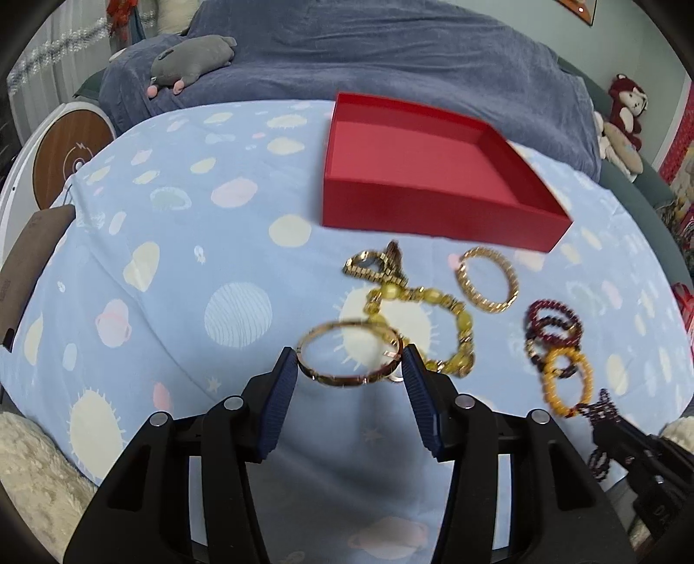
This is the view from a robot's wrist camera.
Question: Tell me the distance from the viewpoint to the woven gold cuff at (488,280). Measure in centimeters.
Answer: 19.7 centimeters

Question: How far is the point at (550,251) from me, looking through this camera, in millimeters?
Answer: 223 millimeters

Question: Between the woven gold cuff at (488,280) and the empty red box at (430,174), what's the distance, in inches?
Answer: 5.9 inches

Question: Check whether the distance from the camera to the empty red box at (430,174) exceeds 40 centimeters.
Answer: no

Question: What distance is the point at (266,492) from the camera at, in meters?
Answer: 0.100 meters

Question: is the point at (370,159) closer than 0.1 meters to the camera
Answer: no

